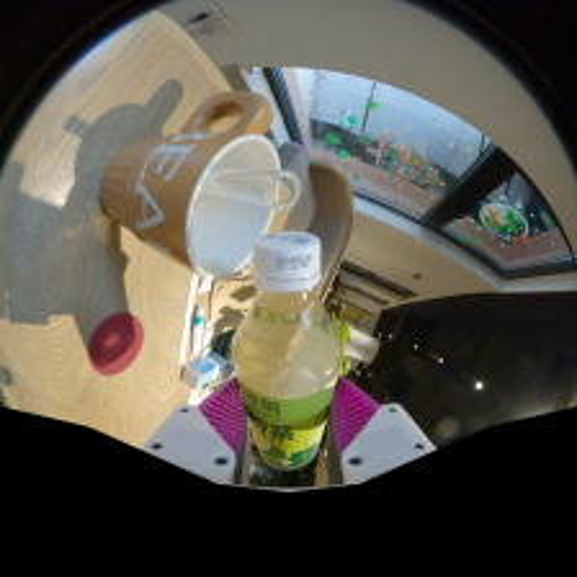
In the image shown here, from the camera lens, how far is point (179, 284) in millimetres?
281

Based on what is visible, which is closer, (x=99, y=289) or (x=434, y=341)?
(x=99, y=289)

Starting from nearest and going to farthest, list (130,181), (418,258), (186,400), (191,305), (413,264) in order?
(130,181)
(191,305)
(186,400)
(418,258)
(413,264)

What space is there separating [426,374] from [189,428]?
157.60 inches

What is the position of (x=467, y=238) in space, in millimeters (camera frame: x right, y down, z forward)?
(1357, -375, 1277)

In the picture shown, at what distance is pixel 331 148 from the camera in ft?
3.734

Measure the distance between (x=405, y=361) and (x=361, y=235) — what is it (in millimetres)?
3008

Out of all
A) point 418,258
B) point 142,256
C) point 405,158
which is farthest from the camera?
point 418,258

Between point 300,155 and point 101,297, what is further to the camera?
point 300,155

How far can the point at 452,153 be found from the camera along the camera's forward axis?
652mm

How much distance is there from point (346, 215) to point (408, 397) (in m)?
3.578

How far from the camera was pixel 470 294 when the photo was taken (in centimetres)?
224.0

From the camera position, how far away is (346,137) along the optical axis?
0.975 metres

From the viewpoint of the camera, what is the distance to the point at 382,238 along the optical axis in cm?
191.4

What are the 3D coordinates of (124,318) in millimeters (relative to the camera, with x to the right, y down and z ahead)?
(-183, 34, 198)

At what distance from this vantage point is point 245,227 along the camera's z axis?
0.521 feet

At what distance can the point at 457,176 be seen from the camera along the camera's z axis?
77.5 cm

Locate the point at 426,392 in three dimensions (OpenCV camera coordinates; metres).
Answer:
(2.222, 1.721, 2.857)

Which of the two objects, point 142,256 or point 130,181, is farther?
point 142,256

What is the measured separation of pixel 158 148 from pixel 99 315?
17.5 cm

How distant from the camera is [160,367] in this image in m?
0.303

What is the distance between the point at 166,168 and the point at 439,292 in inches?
129.70

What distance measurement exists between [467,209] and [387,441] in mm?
1417
